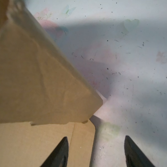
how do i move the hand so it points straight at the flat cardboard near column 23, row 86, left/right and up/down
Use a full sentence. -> The gripper is lined up with the flat cardboard near column 23, row 86 once it moves 0.041 m left and 0.064 m up.
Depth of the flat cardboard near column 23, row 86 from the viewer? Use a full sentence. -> In camera coordinates, the flat cardboard near column 23, row 86 has a depth of 0.054 m.
